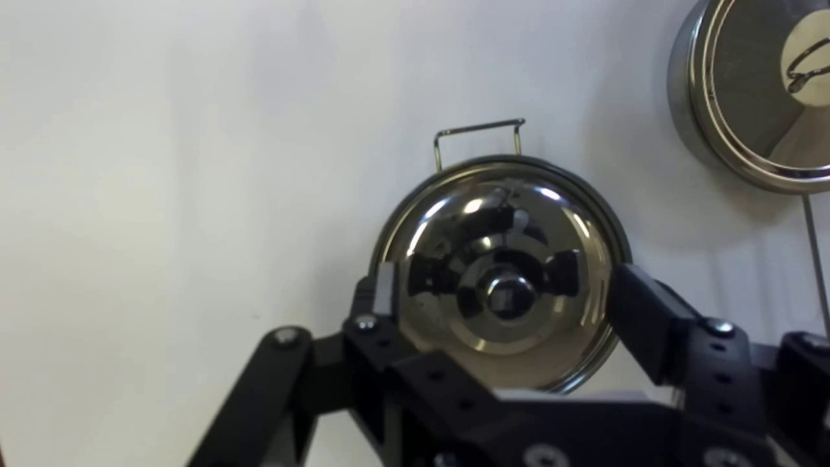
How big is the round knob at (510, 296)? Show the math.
True span ≈ 1.7 cm
Edges: (492, 278), (526, 312)
Span in pixels = sqrt((526 - 492)^2 + (312 - 278)^2) = 48 px
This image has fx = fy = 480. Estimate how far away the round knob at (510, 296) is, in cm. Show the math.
Distance = focal length * true span / span in pixels = 480 * 1.7 / 48 = 17.0 cm
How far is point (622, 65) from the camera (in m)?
0.20
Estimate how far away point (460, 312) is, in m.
0.17
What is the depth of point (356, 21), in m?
0.20
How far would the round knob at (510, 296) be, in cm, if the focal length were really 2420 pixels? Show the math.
Distance = focal length * true span / span in pixels = 2420 * 1.7 / 48 = 85.7 cm
